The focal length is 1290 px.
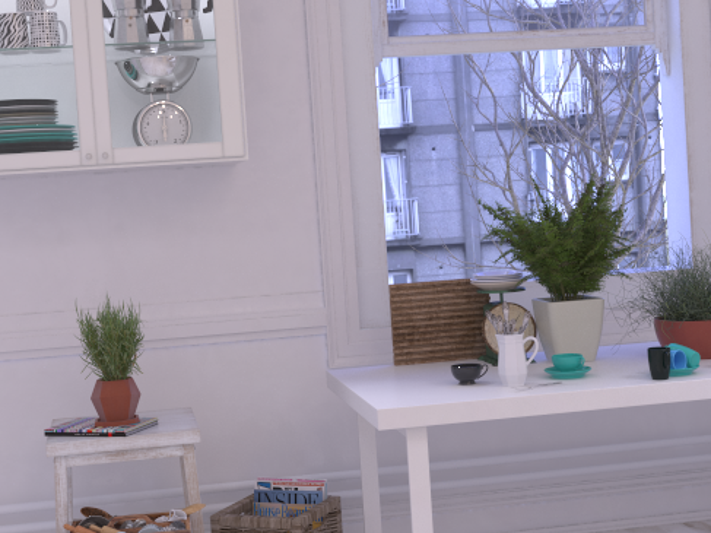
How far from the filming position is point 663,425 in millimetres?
4244

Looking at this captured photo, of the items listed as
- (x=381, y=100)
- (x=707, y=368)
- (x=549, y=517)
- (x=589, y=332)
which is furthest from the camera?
(x=381, y=100)

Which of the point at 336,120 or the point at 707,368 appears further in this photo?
the point at 336,120

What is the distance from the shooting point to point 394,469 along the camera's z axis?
4.02 meters

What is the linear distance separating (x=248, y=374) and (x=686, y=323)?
133cm

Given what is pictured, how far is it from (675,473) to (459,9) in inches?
65.7

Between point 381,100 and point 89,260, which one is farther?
point 381,100

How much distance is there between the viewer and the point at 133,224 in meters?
3.90

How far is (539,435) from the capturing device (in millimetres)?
4166

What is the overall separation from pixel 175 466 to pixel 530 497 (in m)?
1.13

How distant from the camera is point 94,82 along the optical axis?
3.47 m

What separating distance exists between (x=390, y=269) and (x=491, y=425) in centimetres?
338

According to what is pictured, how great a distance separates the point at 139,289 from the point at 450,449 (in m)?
1.10

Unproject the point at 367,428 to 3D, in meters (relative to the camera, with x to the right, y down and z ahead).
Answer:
(0.03, 0.47, 3.72)

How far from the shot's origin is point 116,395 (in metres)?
3.39

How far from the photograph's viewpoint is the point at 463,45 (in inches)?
165

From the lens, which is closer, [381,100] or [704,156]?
[704,156]

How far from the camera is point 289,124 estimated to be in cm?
398

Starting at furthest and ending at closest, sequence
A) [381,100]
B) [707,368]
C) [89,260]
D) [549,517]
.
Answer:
[381,100]
[549,517]
[89,260]
[707,368]

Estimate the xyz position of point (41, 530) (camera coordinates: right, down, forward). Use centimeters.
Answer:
(-93, 78, 383)

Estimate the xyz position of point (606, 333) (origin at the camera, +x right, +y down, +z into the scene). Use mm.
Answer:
(807, 216, 4187)

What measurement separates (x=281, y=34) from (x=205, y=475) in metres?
1.37

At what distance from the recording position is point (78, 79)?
3.46m
